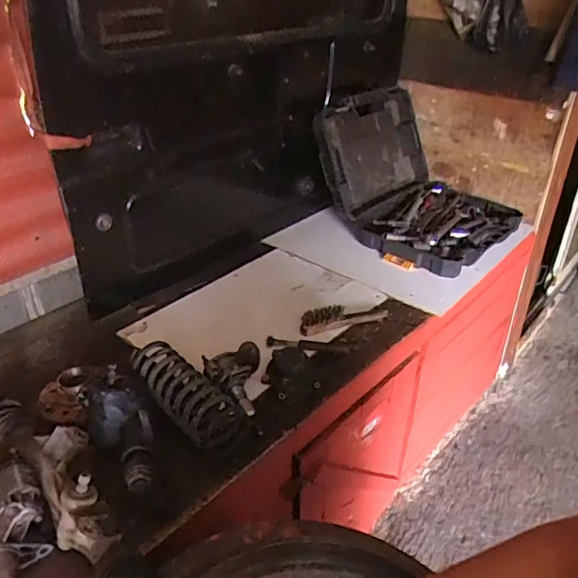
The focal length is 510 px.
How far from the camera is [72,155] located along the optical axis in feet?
3.092

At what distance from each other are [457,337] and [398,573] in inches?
38.05

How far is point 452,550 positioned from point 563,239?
1.308 meters

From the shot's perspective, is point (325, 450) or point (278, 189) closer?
point (325, 450)

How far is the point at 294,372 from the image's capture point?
3.076 feet

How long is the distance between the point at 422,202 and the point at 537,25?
53.1cm

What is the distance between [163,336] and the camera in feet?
3.684

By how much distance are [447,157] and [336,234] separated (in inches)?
18.00

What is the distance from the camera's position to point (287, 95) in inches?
47.59

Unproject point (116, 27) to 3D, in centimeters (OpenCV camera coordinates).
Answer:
(-31.0, -47.0, 91.8)

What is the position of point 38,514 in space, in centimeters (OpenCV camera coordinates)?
(-33.7, 30.3, 68.6)

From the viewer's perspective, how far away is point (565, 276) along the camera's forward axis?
2.169 meters

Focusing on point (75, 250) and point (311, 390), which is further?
point (75, 250)

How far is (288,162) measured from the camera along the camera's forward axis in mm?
1368

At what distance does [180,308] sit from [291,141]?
0.529 meters

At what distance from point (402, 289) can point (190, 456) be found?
685 mm

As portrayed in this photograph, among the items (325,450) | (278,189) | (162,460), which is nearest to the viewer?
(162,460)

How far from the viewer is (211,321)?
1167mm

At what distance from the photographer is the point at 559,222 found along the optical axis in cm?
193.3

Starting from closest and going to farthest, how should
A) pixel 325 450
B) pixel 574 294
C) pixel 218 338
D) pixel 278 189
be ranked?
pixel 325 450 → pixel 218 338 → pixel 278 189 → pixel 574 294

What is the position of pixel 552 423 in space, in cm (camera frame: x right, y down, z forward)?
(89.7, 45.8, 173.5)

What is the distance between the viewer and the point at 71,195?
0.995 meters

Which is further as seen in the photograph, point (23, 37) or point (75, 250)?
point (75, 250)
